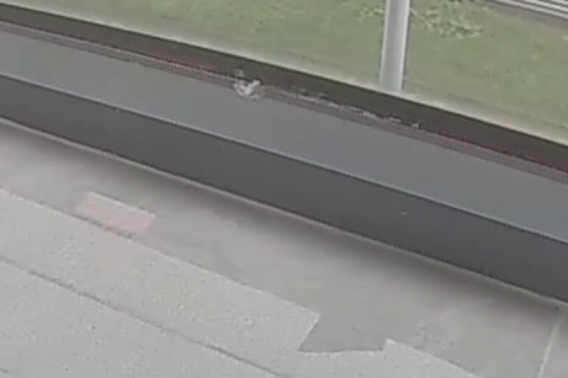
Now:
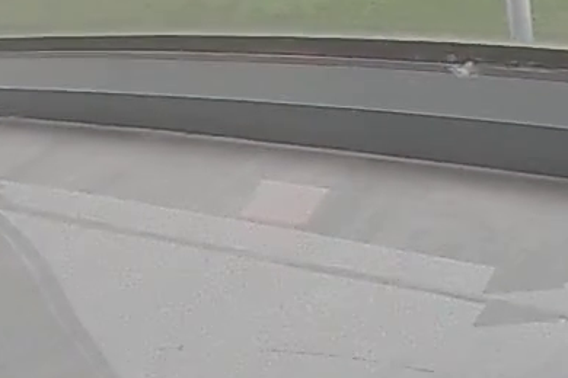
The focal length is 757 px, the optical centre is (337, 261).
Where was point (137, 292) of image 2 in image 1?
out of view
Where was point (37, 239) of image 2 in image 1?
out of view
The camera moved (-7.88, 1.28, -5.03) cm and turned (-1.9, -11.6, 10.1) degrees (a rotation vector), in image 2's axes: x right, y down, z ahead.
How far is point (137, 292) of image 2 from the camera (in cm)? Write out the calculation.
Match in image 1: out of view, so can't triangulate
Estimated depth ≈ 56.4 cm
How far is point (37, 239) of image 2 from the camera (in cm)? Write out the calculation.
Match in image 1: out of view, so can't triangulate
Estimated depth ≈ 64.4 cm
